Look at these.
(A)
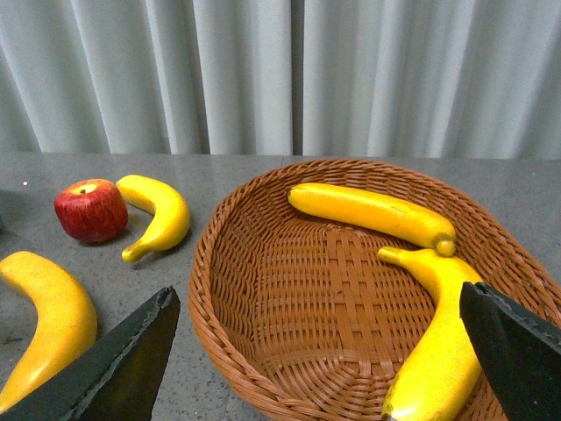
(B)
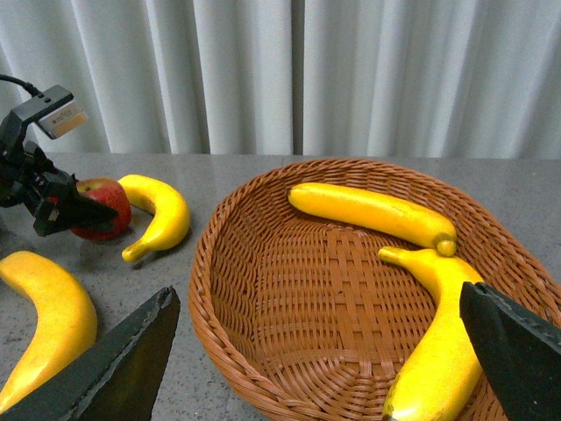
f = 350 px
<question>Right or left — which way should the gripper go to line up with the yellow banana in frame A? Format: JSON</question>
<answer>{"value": "right"}</answer>
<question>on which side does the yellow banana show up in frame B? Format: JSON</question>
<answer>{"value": "right"}</answer>
